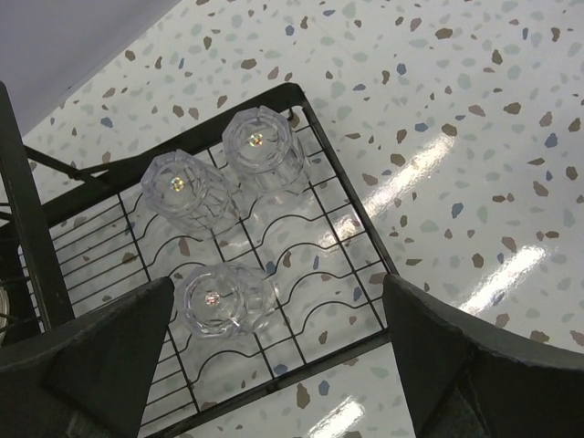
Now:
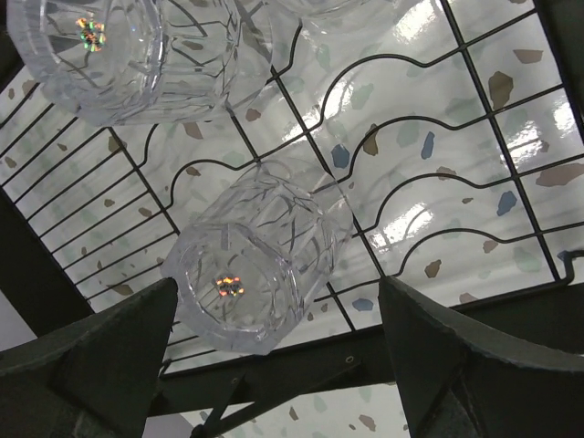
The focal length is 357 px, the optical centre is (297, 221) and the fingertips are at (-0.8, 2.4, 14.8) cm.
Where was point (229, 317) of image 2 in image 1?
[208, 316]
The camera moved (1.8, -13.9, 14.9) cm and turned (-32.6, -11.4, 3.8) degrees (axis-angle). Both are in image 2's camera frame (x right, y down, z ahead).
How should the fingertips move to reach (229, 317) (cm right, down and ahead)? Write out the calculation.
Same point in image 1: (208, 316)
Lens distortion: small
Without the rotation = (208, 316) rotated by (32.6, 11.4, -3.8) degrees = (282, 110)
Disparity in y = 110 - 317 = -207 px
Pixels from centre = 110 - 221 = -111 px
Depth = (focal length × move down - pixels from centre × move ahead) / disparity = (357 × (-13.9) - (-111) × 14.9) / (-207) = (-4962.3 - (-1653.9)) / (-207) = -3308.4 / (-207) = 16.0 cm
Right of the camera = (x - centre x) × depth / focal length = (229 - 297) × 16.0 / 357 = -3.0 cm
Down from the camera = (y - centre y) × depth / focal length = (317 - 221) × 16.0 / 357 = 4.3 cm
Offset = (right, down, depth) - fingertips = (-3.0, 4.3, 16.0) - (-0.8, 2.4, 14.8) = (-2.2, 1.9, 1.2) cm
If I closed now, would that point be between the fingertips? no
